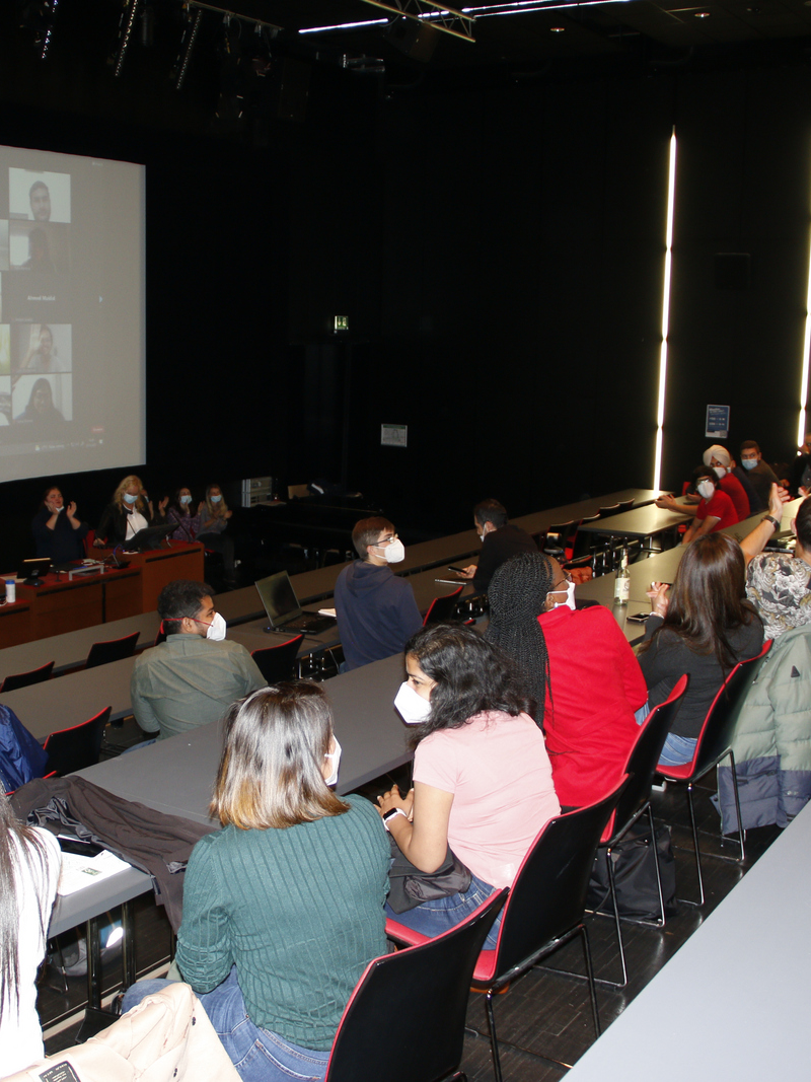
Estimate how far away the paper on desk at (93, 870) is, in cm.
263.9
